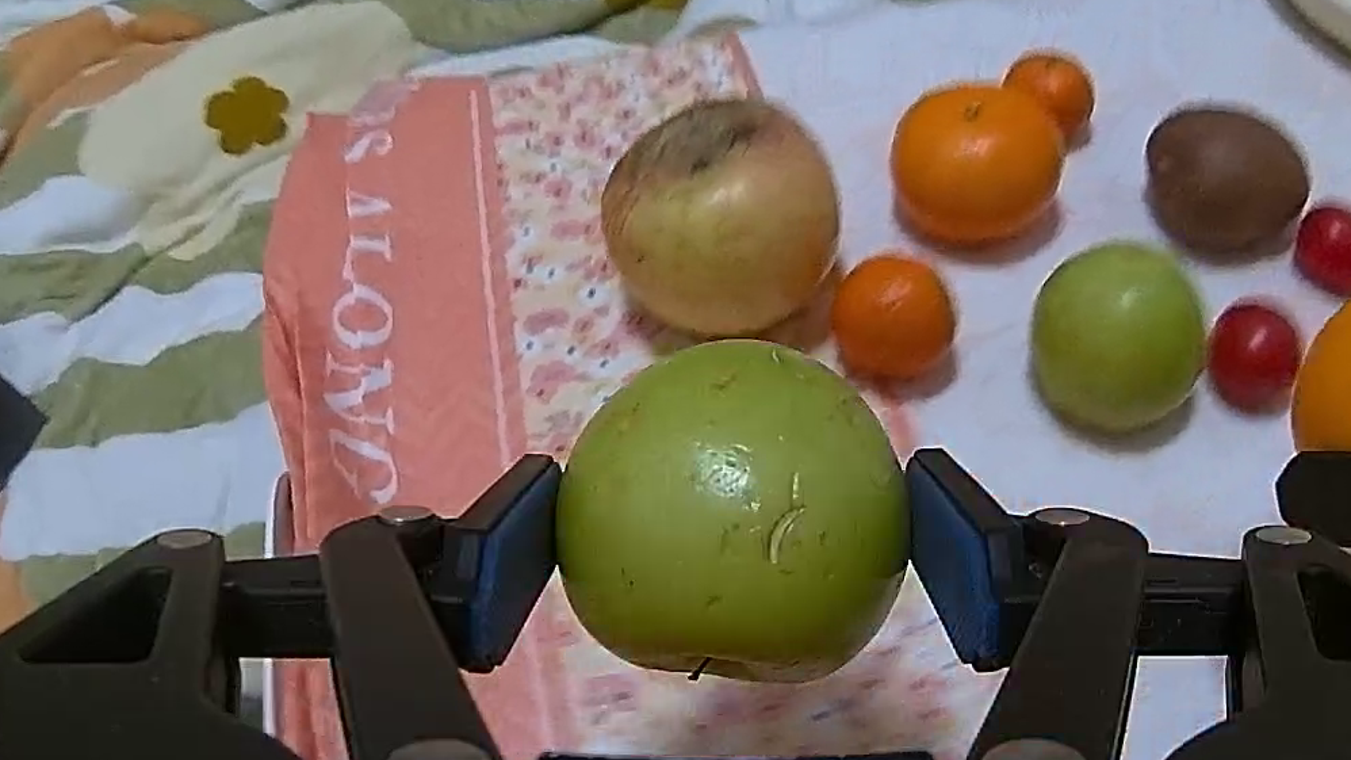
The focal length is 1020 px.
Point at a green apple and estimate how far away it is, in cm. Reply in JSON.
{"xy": [735, 491], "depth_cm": 12.9}
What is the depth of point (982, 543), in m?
0.114
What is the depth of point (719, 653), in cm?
12.9
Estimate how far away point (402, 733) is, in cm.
6.5
